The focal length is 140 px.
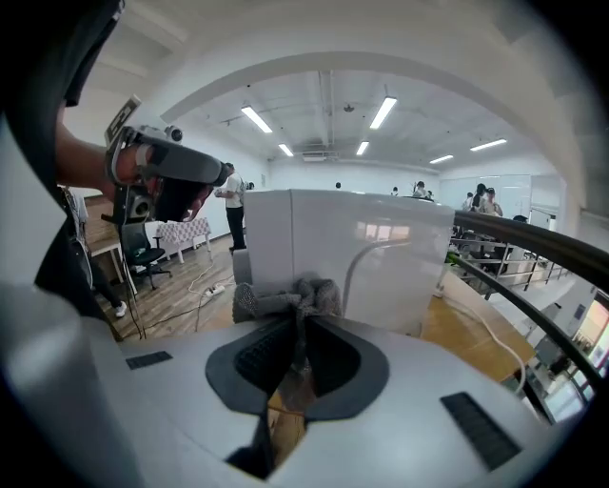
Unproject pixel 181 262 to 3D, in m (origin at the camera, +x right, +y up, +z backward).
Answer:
(-2.373, -0.387, -2.247)

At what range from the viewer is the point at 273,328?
79mm

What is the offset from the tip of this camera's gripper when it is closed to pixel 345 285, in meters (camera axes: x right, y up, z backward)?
(0.042, 0.016, -0.011)

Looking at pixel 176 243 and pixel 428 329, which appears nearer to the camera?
pixel 428 329

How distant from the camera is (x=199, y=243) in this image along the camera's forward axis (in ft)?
10.353

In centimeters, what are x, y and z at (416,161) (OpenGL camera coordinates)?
(461.6, 335.5, -462.1)

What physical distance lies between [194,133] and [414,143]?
6.901 m

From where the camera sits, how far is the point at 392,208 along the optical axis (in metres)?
0.119

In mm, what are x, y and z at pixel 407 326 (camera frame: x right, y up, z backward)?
(190, -155, -210)

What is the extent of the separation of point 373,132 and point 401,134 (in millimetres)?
989

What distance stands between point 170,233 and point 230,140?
321.0 cm

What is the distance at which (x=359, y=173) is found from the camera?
516.6 centimetres

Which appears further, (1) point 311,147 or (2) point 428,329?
(1) point 311,147

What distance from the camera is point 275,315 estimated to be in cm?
9.6

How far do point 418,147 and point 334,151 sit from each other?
11.101 ft

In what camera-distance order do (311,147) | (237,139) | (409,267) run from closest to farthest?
1. (409,267)
2. (237,139)
3. (311,147)

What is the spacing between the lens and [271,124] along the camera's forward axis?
3362mm

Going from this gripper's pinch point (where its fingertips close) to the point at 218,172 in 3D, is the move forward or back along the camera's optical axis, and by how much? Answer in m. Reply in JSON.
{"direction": "forward", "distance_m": 0.030}

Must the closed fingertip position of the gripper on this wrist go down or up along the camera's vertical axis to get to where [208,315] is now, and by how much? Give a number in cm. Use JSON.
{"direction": "down", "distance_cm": 66.1}

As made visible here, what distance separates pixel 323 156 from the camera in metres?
5.177

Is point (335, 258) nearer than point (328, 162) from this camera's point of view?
Yes

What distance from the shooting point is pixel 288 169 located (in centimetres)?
550.9

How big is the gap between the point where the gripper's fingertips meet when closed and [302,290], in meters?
0.018

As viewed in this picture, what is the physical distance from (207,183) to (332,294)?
169 mm

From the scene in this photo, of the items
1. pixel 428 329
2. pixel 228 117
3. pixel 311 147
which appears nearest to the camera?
pixel 428 329

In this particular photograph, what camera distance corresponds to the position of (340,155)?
510.4 centimetres

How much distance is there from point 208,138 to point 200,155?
14.045 ft
